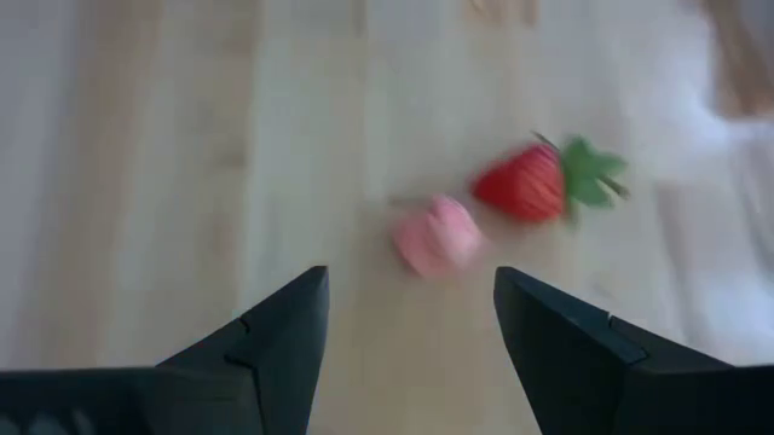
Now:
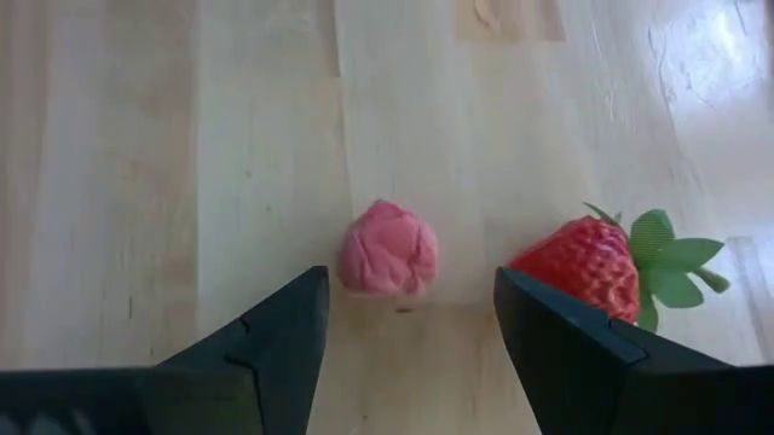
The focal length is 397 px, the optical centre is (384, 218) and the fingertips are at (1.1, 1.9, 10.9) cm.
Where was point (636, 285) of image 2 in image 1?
[563, 183]
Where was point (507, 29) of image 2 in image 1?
[495, 17]
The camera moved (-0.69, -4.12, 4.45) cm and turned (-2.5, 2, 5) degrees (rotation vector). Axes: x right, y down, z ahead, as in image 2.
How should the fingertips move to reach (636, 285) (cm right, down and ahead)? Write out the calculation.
Same point in image 1: (563, 183)
Lens distortion: small
Corrected for the turn = (563, 183) rotated by (2.5, -2, -5) degrees = (543, 151)
Parallax in y = 151 - 285 = -134 px
Pixels from centre = 151 - 218 = -67 px
Depth = (focal length × move down - pixels from centre × move ahead) / parallax = (397 × (-4.12) - (-67) × 4.45) / (-134) = (-1635.64 - (-298.15)) / (-134) = -1337.49 / (-134) = 10.0 cm
Right of the camera = (x - centre x) × depth / focal length = (636 - 384) × 10.0 / 397 = 6.3 cm
Down from the camera = (y - centre y) × depth / focal length = (285 - 218) × 10.0 / 397 = 1.7 cm
Offset = (right, down, depth) - fingertips = (6.3, 1.7, 10.0) - (1.1, 1.9, 10.9) = (5.2, -0.2, -0.9) cm
Between the fingers? no
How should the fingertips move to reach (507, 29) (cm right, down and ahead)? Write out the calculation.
Same point in image 1: (495, 17)
Lens distortion: small
Corrected for the turn = (495, 17) rotated by (2.5, -2, -5) degrees = (464, -12)
Parallax in x = 464 - 507 = -43 px
Pixels from centre = 464 - 384 = 80 px
Depth = (focal length × move right - pixels from centre × move ahead) / parallax = (397 × (-0.69) - 80 × 4.45) / (-43) = (-273.93 - 356) / (-43) = -629.93 / (-43) = 14.6 cm
Right of the camera = (x - centre x) × depth / focal length = (507 - 384) × 14.6 / 397 = 4.5 cm
Down from the camera = (y - centre y) × depth / focal length = (29 - 218) × 14.6 / 397 = -7.0 cm
Offset = (right, down, depth) - fingertips = (4.5, -7.0, 14.6) - (1.1, 1.9, 10.9) = (3.4, -8.9, 3.7) cm
Between the fingers? no
